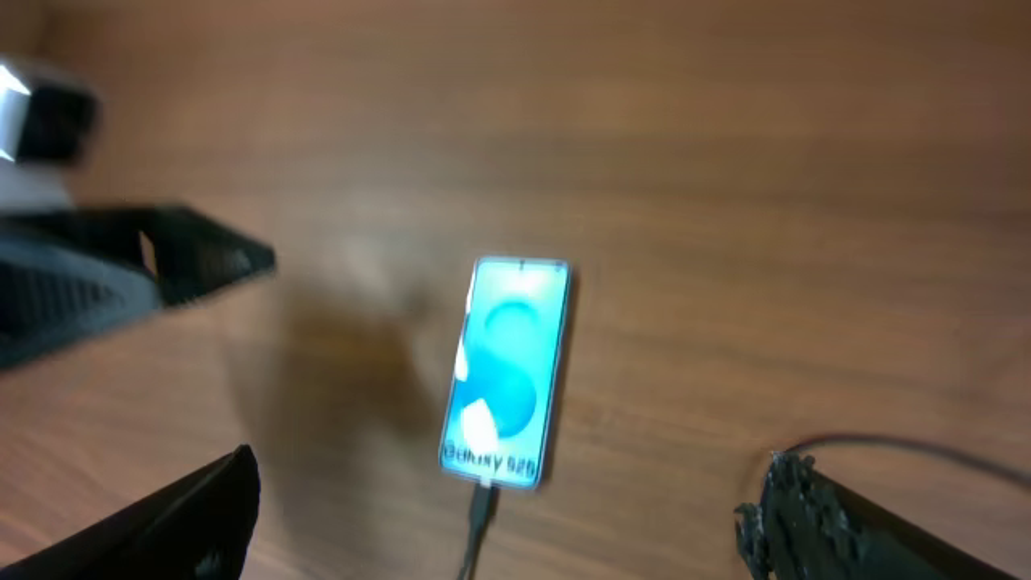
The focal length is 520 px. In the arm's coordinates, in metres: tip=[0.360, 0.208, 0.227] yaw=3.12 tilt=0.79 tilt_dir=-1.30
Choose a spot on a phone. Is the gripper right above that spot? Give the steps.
Phone: pixel (517, 300)
Where the gripper would land: (619, 467)
Error right in the image: about -0.060 m
Error up in the image: about 0.105 m
Image right, in the arm's axes = (cos(yaw), sin(yaw)) = (cos(3.12), sin(3.12)) = (-1.000, 0.022)
Image up, in the arm's axes = (-sin(yaw), cos(yaw)) = (-0.022, -1.000)
Move = error right * image right + error up * image up = -0.060 * (-1.000, 0.022) + 0.105 * (-0.022, -1.000) = (0.058, -0.106) m
Target = tip + move = (0.360, 0.208) + (0.058, -0.106) = (0.418, 0.102) m
Length of the move = sqrt(0.058^2 + (-0.106)^2) = 0.121 m
Lined up (within 0.02 m)? 0.121 >= 0.02, so no
